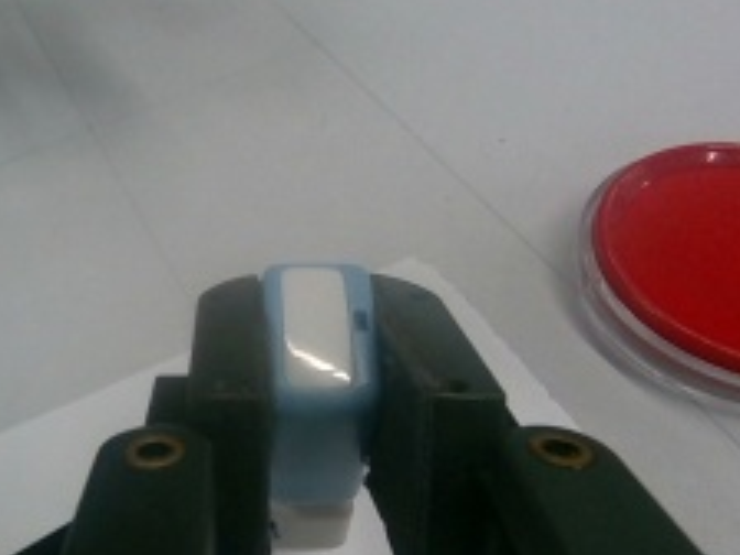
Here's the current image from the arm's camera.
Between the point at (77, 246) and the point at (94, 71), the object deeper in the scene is the point at (94, 71).
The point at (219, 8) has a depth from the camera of 294 millimeters.
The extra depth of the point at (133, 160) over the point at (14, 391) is 58 millimeters.
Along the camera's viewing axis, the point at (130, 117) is 250 millimeters out.
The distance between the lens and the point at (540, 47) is 275 millimeters.
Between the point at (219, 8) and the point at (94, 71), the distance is 60 millimeters.
